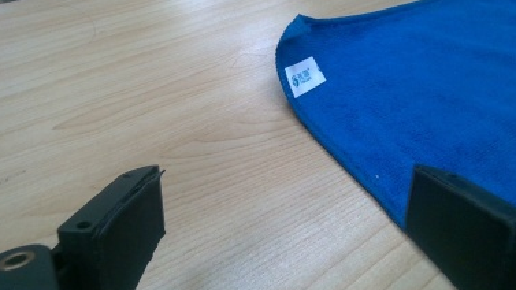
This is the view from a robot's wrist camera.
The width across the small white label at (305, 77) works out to 2.0 centimeters.
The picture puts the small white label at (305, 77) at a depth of 20.6 centimeters.
